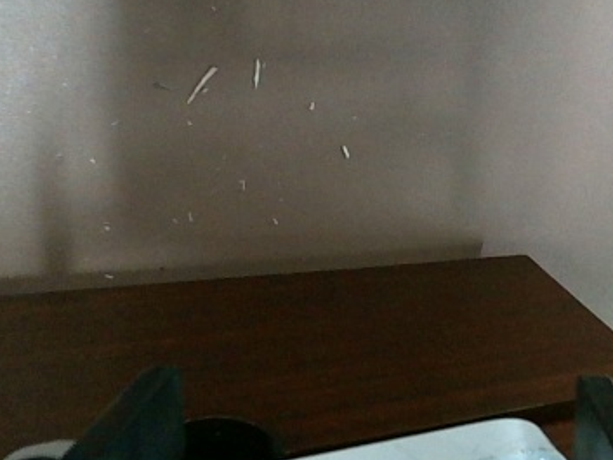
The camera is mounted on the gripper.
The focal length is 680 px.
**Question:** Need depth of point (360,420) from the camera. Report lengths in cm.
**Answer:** 20.3 cm

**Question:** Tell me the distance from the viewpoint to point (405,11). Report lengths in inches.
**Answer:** 10.3 in

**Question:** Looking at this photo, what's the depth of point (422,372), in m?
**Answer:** 0.226 m

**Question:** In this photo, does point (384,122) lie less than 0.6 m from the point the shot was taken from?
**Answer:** yes

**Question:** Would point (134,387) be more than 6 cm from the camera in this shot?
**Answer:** yes

